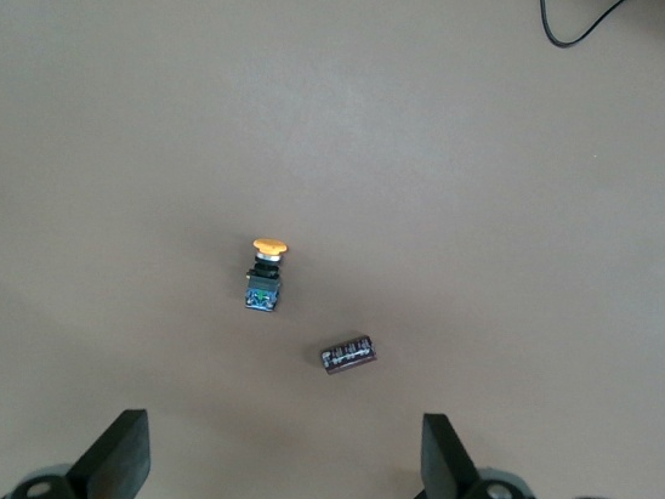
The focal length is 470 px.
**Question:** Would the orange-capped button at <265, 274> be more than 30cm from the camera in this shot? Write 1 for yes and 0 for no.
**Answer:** 1

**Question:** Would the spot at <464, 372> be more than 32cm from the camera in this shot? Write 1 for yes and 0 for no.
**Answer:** 1

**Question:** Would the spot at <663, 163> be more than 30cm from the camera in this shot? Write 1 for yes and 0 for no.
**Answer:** 1

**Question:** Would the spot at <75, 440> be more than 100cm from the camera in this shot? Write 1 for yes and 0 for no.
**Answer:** 0

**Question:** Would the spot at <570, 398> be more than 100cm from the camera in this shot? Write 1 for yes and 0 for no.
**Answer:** 0

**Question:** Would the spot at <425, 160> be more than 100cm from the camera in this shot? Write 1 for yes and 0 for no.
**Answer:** 0

